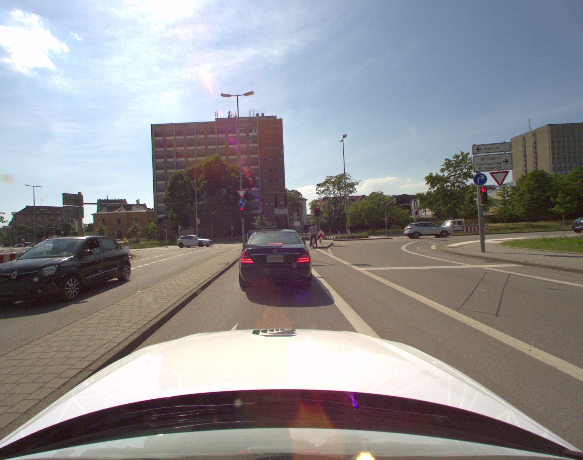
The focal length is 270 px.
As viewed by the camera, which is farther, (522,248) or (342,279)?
(522,248)

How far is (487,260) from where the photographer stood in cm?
1186

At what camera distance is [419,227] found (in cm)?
2891

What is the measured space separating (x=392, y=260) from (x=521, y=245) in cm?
745

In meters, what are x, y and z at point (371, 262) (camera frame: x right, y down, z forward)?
(3.37, 1.38, 11.79)

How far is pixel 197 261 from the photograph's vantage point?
507 inches

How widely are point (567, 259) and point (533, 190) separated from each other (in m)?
61.0

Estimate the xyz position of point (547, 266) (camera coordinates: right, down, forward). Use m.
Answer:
(8.52, 1.21, 9.75)

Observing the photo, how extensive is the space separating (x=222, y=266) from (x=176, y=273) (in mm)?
1905

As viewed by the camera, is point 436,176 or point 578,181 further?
point 578,181

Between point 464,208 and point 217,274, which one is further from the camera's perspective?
point 464,208

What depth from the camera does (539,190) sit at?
56.1 metres

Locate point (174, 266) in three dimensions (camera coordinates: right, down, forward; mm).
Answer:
(-5301, 1604, 11584)

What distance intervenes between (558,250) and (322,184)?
6522 centimetres

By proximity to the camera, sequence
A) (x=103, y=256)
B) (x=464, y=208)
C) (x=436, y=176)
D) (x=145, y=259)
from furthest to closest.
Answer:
1. (x=436, y=176)
2. (x=464, y=208)
3. (x=145, y=259)
4. (x=103, y=256)

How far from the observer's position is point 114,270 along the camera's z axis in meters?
7.73

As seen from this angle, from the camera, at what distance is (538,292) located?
6.33m

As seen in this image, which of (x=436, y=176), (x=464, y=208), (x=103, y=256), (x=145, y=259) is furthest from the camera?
(x=436, y=176)

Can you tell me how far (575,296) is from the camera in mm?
5998

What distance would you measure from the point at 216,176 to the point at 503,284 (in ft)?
187

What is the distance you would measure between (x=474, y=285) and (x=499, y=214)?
73.2m

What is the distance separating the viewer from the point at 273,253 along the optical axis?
6144 mm

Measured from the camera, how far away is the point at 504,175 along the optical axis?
1353cm
